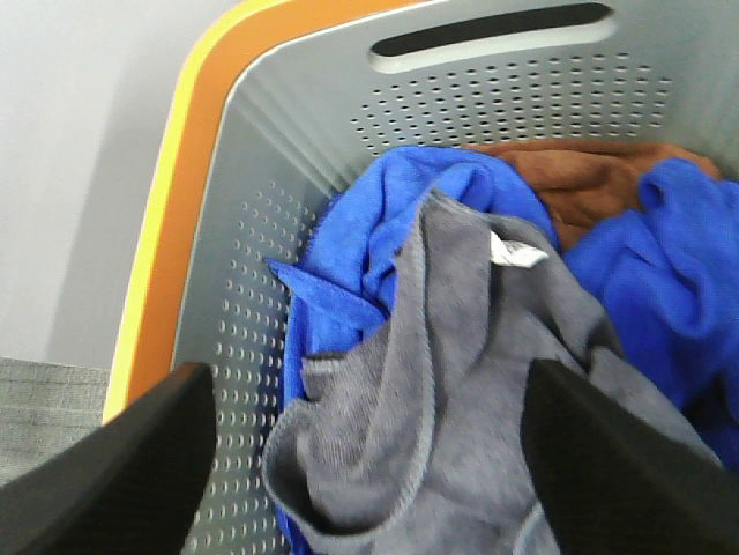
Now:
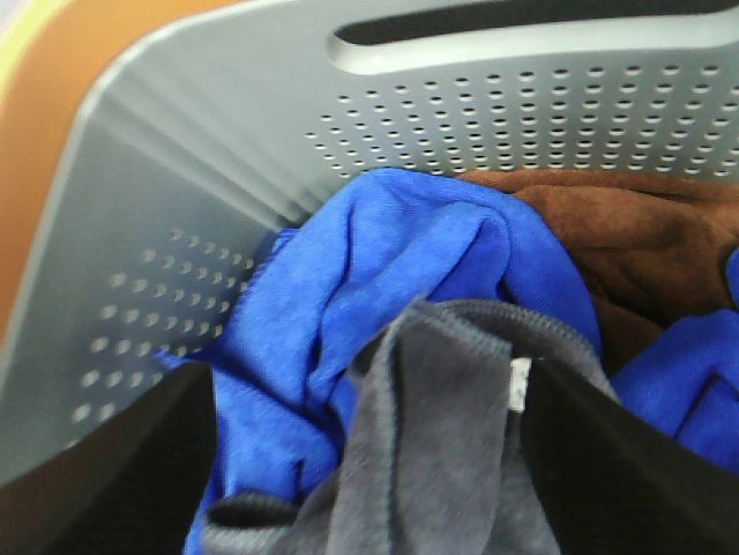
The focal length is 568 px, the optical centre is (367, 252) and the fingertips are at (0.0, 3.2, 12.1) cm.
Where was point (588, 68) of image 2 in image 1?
[527, 61]
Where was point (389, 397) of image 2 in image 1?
[420, 246]
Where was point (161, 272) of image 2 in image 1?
[265, 207]
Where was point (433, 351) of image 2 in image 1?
[444, 221]
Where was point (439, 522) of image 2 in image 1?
[454, 324]
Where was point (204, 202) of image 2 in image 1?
[288, 168]
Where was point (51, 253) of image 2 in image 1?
[213, 182]
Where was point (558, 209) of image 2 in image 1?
[525, 165]
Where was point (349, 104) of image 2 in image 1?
[380, 96]
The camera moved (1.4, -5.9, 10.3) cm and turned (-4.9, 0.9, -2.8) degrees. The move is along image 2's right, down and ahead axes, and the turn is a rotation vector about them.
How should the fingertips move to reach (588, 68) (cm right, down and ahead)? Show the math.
Match in image 1: (527, 61)
Lens distortion: small
Without the rotation = (527, 61) rotated by (4.9, -0.9, 2.8) degrees = (533, 14)
Shift in x = 533 - 588 = -55 px
Pixels from centre = 533 - 367 = 166 px
Depth = (focal length * move right - pixels from centre * move ahead) / shift = (568 * 1.4 - 166 * 10.3) / (-55) = (795.2 - 1709.8) / (-55) = -914.6 / (-55) = 16.6 cm
Right of the camera = (x - centre x) * depth / focal length = (588 - 367) * 16.6 / 568 = 6.5 cm
Down from the camera = (y - centre y) * depth / focal length = (68 - 252) * 16.6 / 568 = -5.4 cm
Offset = (right, down, depth) - fingertips = (6.5, -5.4, 16.6) - (0.0, 3.2, 12.1) = (6.5, -8.6, 4.5) cm
Between the fingers? no
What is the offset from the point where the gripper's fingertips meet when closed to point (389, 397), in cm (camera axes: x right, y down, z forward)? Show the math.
Match in image 1: (420, 246)
Lens distortion: small
Without the rotation = (420, 246) rotated by (4.9, -0.9, 2.8) degrees = (413, 200)
Shift in y = 200 - 397 = -197 px
Pixels from centre = 200 - 252 = -52 px
Depth = (focal length * move down - pixels from centre * move ahead) / shift = (568 * (-5.9) - (-52) * 10.3) / (-197) = (-3351.2 - (-535.6)) / (-197) = -2815.6 / (-197) = 14.3 cm
Right of the camera = (x - centre x) * depth / focal length = (389 - 367) * 14.3 / 568 = 0.6 cm
Down from the camera = (y - centre y) * depth / focal length = (397 - 252) * 14.3 / 568 = 3.7 cm
Offset = (right, down, depth) - fingertips = (0.6, 3.7, 14.3) - (0.0, 3.2, 12.1) = (0.6, 0.5, 2.2) cm
Between the fingers? no
